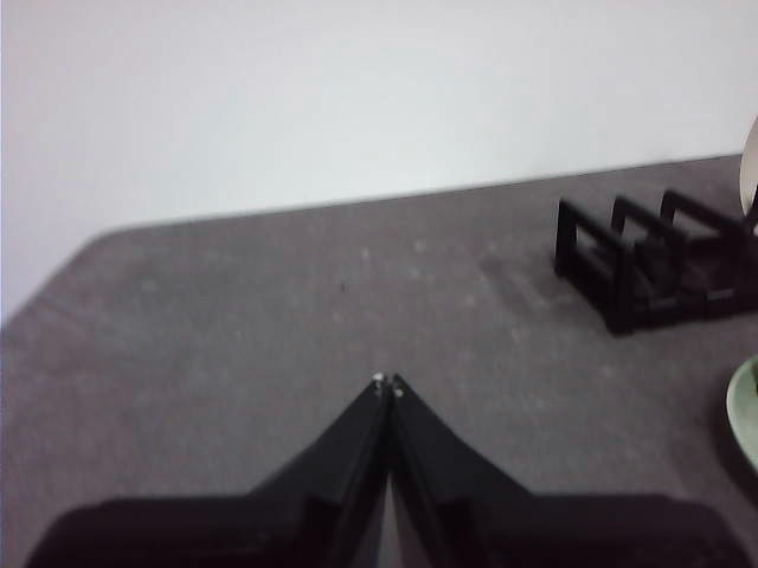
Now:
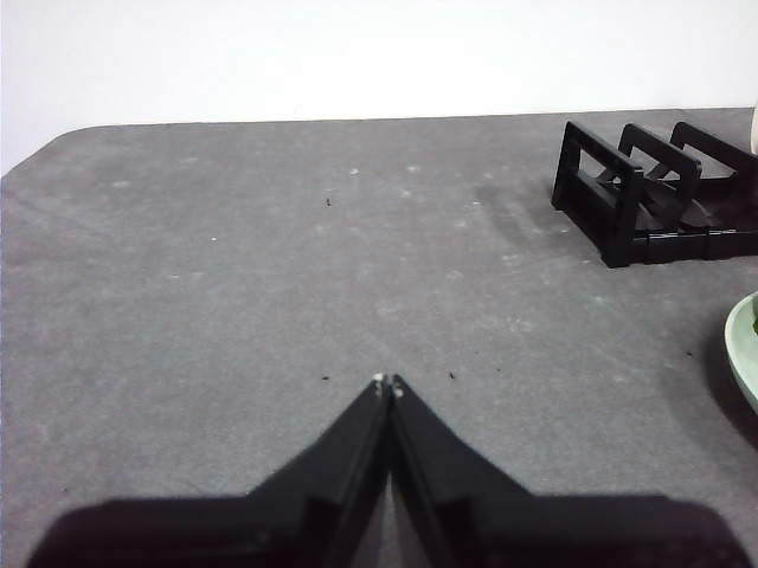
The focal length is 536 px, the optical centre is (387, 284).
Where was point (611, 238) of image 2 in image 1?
[613, 308]
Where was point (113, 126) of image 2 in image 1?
[139, 226]
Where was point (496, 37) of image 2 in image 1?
[489, 115]
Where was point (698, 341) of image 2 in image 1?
[704, 408]
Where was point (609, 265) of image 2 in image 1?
[613, 334]
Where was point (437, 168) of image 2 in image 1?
[443, 244]
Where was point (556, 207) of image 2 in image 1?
[559, 275]
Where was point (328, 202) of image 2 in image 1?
[343, 289]
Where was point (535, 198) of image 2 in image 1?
[539, 267]
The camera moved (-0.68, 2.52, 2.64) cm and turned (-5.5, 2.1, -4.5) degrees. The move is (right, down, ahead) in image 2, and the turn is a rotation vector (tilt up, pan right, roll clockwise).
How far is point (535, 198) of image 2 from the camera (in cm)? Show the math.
In image 1: (539, 267)
Lens distortion: small
Without the rotation = (539, 267) rotated by (5.5, -2.1, 4.5) degrees = (522, 227)
Shift in y = 227 - 198 = 29 px
Pixels from centre = 227 - 284 = -57 px
Depth = (focal length * move down - pixels from centre * move ahead) / shift = (536 * 2.52 - (-57) * 2.64) / 29 = (1350.72 - (-150.48)) / 29 = 1501.2 / 29 = 51.8 cm
